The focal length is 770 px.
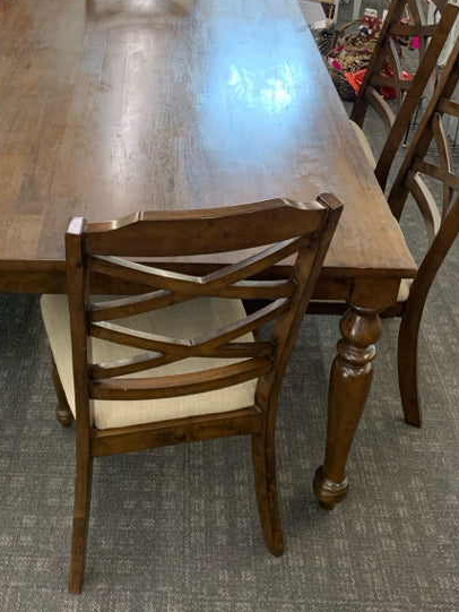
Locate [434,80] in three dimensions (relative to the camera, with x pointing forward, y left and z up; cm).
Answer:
(351, -94, 103)

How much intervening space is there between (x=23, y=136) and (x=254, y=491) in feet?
3.41

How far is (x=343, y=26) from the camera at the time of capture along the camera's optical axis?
441 cm

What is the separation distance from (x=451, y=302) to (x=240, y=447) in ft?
3.19

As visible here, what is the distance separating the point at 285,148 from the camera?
1.76 meters

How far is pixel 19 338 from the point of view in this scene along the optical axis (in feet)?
7.58

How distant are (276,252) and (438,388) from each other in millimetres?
1256

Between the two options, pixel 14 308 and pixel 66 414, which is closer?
pixel 66 414

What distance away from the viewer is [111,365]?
54.9 inches

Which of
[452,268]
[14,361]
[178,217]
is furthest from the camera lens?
[452,268]

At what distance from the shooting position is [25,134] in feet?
5.72

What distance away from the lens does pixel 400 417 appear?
2226mm

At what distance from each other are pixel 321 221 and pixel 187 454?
3.45 feet

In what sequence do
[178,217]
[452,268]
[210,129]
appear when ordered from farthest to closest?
[452,268] → [210,129] → [178,217]

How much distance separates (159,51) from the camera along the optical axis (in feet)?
7.11

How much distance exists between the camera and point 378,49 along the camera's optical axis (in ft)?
7.60

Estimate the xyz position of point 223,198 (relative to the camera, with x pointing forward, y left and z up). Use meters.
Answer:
(1.58, 0.01, 0.22)

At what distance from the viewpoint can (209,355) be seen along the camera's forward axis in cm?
142

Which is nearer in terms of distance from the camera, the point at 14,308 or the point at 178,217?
the point at 178,217

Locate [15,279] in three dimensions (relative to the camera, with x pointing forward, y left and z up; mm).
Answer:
(1472, 416, 50)

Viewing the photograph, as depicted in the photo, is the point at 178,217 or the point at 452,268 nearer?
the point at 178,217

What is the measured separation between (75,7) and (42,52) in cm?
40

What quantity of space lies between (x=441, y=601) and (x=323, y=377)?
0.67 m
